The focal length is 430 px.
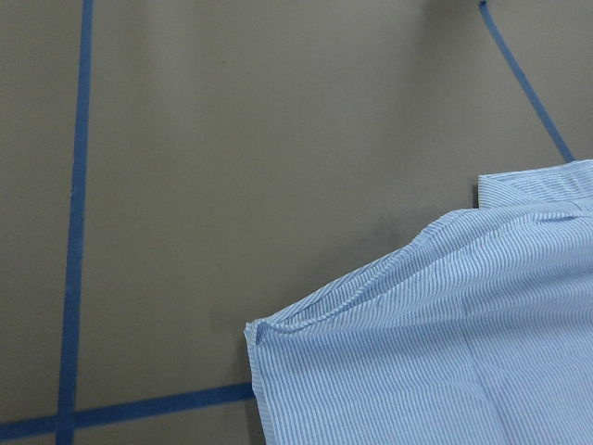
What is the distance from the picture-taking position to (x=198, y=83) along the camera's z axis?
37.3 centimetres

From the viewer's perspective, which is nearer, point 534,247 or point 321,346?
point 321,346

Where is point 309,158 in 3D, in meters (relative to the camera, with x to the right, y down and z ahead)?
(0.010, -0.052, 0.342)

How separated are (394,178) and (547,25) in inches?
10.87

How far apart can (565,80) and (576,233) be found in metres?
0.196

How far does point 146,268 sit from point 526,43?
1.378 ft

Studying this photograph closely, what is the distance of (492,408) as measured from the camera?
0.253 m

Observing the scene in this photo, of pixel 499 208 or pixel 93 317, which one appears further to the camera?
pixel 499 208

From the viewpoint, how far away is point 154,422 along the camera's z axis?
245 mm

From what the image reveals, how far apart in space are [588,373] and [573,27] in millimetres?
368

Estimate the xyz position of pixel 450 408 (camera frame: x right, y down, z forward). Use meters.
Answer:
(0.089, 0.107, 0.250)

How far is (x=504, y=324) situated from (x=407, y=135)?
0.168 meters

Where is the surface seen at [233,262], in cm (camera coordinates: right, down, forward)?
(-4.3, 2.6, 29.5)

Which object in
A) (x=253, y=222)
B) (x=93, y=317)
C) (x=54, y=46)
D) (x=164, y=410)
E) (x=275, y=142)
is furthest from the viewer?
(x=54, y=46)

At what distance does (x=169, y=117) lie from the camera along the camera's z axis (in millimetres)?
352

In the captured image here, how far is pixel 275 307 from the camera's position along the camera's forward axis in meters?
0.281

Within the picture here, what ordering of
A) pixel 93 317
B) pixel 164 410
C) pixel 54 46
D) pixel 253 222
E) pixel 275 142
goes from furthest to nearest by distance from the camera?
pixel 54 46 > pixel 275 142 > pixel 253 222 > pixel 93 317 > pixel 164 410

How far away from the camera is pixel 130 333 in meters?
0.267

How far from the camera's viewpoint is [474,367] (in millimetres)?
264

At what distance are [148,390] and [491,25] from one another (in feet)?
1.502

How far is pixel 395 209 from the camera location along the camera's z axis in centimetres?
32.7

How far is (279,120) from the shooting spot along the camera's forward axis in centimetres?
35.9

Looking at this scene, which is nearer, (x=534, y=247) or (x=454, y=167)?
(x=534, y=247)
